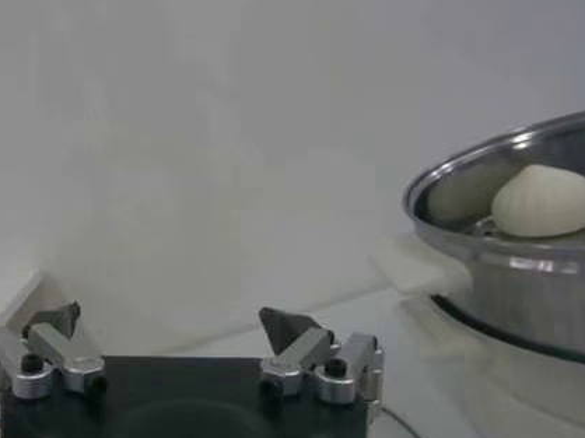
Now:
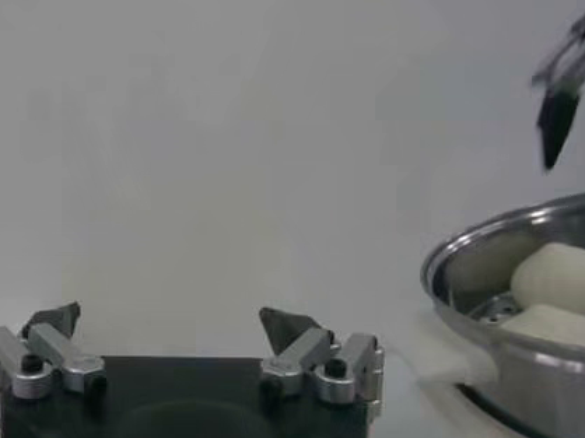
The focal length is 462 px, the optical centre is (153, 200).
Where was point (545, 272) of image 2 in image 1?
[525, 192]
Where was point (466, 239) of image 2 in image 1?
[449, 167]
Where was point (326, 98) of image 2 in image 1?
[312, 37]
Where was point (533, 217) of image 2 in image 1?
[515, 143]
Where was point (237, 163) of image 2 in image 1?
[224, 107]
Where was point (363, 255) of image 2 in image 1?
[351, 195]
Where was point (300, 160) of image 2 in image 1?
[287, 101]
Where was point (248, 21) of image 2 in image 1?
out of view
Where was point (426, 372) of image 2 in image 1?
[405, 287]
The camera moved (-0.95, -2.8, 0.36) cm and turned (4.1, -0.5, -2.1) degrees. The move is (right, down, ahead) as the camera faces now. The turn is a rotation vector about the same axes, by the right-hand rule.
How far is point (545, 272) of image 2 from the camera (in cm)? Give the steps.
Same point in image 1: (525, 192)
Lens distortion: small
Without the rotation = (525, 192) rotated by (-4.1, 0.5, 2.1) degrees = (532, 239)
Disparity in y = 239 − 272 = -33 px
Pixels from centre = 239 − 200 = 39 px
Depth = (focal length × move down − pixels from centre × move ahead) ÷ disparity = (462 × (-2.8) − 39 × 0.36) ÷ (-33) = (-1293.6 − 14.04) ÷ (-33) = -1307.64 ÷ (-33) = 39.6 cm
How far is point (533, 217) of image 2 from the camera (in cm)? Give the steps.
Same point in image 1: (515, 143)
Lens distortion: too large to triangulate
Depth ≈ 43.6 cm
